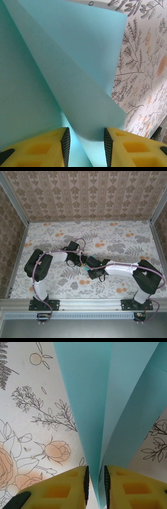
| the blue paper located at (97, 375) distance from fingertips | 6 cm |
